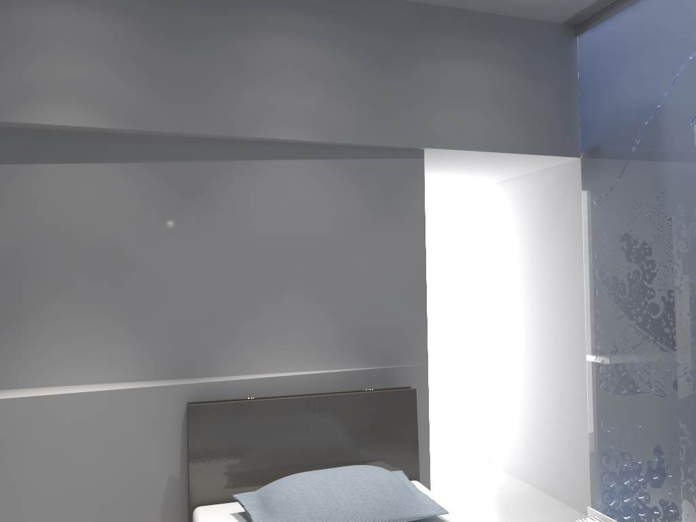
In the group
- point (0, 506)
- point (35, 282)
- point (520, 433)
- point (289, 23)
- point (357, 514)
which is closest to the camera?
point (357, 514)

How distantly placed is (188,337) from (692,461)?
230 cm

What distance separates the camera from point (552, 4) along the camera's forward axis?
3.13 meters

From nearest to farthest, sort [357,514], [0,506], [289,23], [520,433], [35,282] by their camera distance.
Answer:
[357,514] < [0,506] < [35,282] < [289,23] < [520,433]

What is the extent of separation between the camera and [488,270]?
4360mm

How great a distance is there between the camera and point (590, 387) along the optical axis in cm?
328

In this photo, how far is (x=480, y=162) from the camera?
3.48 m

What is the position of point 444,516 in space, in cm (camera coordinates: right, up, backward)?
(37, -98, -230)

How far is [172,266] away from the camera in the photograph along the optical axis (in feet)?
8.91

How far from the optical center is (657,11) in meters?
2.83

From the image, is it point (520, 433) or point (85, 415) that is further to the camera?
point (520, 433)

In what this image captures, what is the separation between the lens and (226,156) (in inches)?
110

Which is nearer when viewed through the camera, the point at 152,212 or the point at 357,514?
the point at 357,514

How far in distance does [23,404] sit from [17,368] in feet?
0.82

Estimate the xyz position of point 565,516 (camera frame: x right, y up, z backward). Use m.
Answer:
(1.21, -1.42, -3.35)

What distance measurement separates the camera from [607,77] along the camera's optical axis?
3.15m

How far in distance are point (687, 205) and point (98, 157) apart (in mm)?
2609

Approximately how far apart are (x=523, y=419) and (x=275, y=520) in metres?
2.32

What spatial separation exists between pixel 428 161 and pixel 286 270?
111 cm

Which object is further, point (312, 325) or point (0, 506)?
point (312, 325)

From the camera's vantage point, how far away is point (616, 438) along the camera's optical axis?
310 cm

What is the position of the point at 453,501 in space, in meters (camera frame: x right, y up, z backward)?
(0.63, -1.44, -3.61)

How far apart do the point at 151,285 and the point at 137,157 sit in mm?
577
